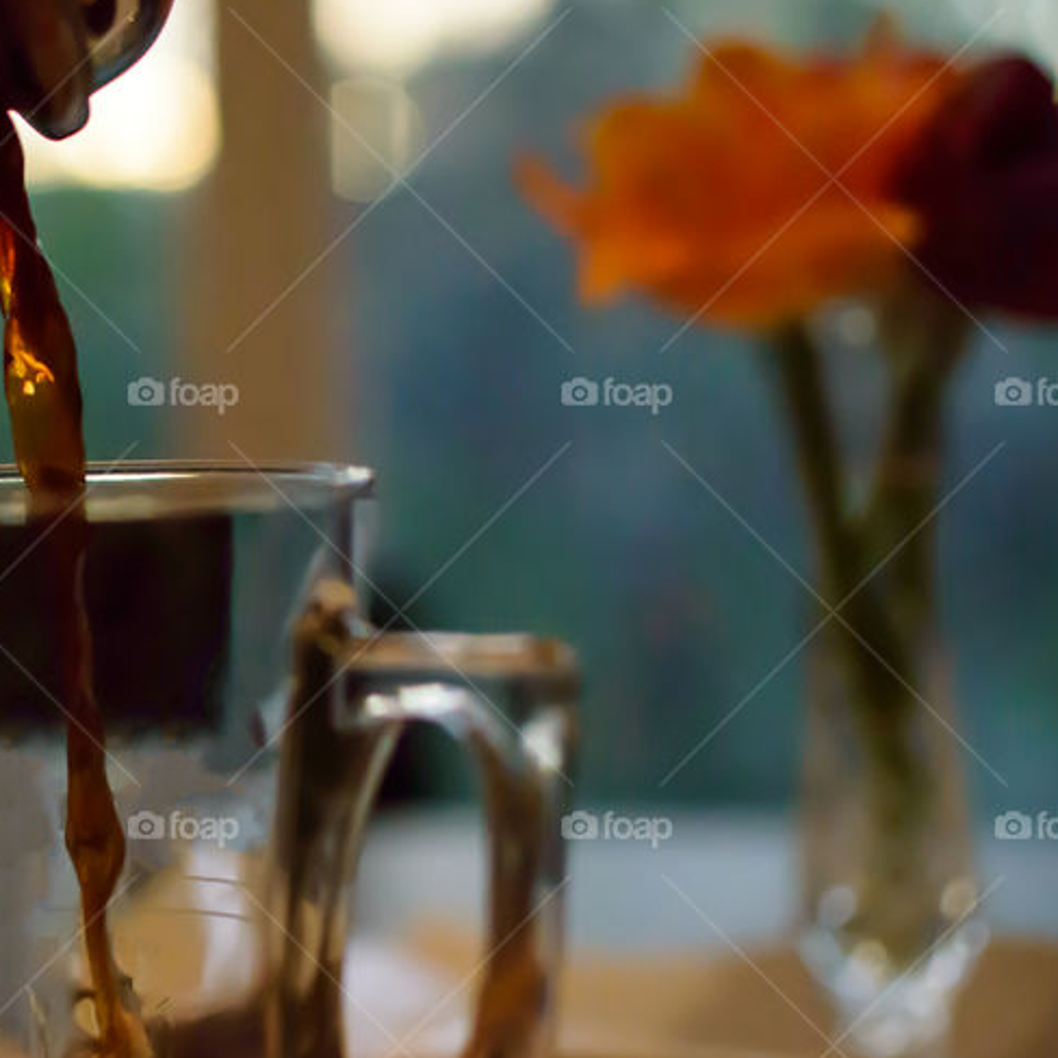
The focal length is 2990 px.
[INFO] the orange flower near (751, 183) estimated length (inches): 3
